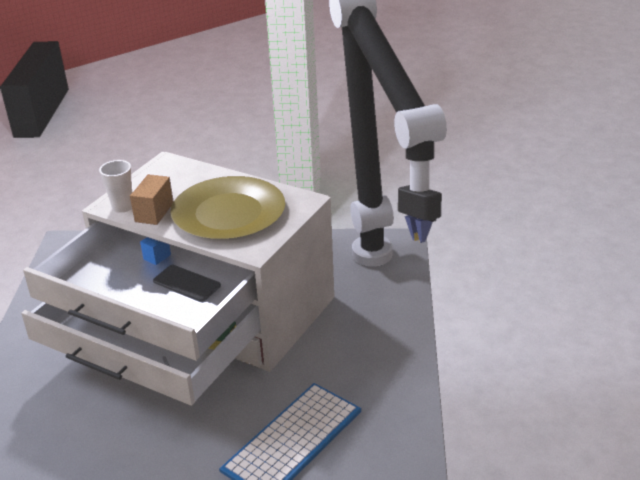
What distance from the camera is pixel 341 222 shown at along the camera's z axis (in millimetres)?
4016

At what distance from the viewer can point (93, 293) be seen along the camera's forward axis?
6.145 feet

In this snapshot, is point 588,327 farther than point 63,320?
Yes

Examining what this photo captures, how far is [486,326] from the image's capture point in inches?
134.48

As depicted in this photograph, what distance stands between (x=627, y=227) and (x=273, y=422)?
247.0 centimetres

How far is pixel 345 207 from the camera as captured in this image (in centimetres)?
411.3

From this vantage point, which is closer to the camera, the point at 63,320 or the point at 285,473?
the point at 285,473

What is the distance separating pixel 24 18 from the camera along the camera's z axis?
5162 millimetres

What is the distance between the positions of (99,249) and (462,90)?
10.745ft

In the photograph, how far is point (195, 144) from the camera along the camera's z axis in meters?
4.642

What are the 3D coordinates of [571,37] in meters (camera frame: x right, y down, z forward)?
(1.519, -1.223, 5.542)

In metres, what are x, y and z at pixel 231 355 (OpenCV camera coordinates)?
(-0.186, 0.243, 1.932)

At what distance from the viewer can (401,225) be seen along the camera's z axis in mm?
3979

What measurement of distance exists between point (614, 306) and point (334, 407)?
1885 millimetres

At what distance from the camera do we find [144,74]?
5352 mm

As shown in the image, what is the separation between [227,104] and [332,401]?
3266mm

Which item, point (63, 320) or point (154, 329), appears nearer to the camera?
point (154, 329)
